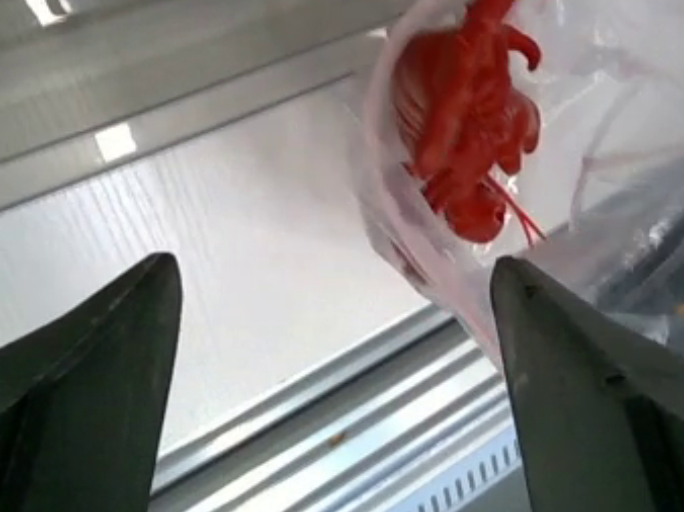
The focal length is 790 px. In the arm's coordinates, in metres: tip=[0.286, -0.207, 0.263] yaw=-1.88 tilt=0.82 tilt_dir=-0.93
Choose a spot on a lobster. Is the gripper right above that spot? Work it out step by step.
Lobster: pixel (468, 124)
Spot straight below the gripper: (102, 129)
Offset right in the picture: about 0.086 m
Offset up in the picture: about 0.011 m
Picture right, in the arm's axes = (cos(yaw), sin(yaw)) = (cos(-1.88), sin(-1.88)) = (-0.304, -0.953)
Picture up, in the arm's axes = (-sin(yaw), cos(yaw)) = (0.953, -0.304)
Move = offset right * picture right + offset up * picture up = 0.086 * (-0.304, -0.953) + 0.011 * (0.953, -0.304) = (-0.016, -0.085) m
New position = tip + move = (0.286, -0.207) + (-0.016, -0.085) = (0.270, -0.292) m
Distance to move = sqrt((-0.016)^2 + (-0.085)^2) = 0.086 m
Lined up (within 0.02 m)? 0.086 >= 0.02, so no
